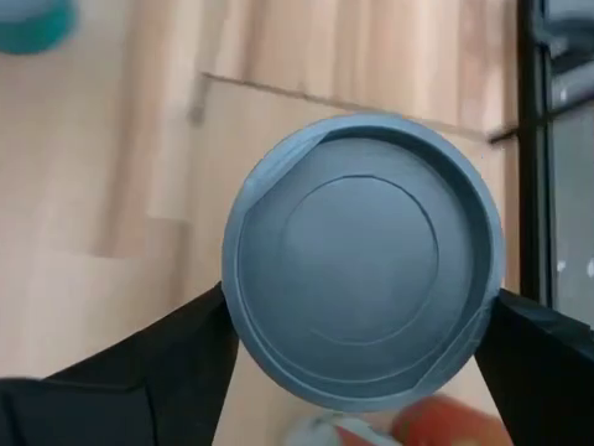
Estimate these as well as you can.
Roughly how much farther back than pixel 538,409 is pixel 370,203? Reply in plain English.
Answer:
About 22 mm further away.
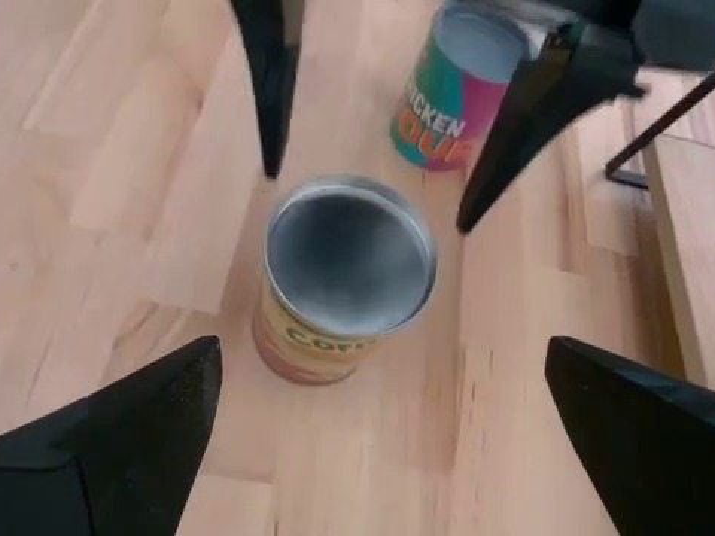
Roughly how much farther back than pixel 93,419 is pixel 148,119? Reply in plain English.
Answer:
About 236 mm further away.
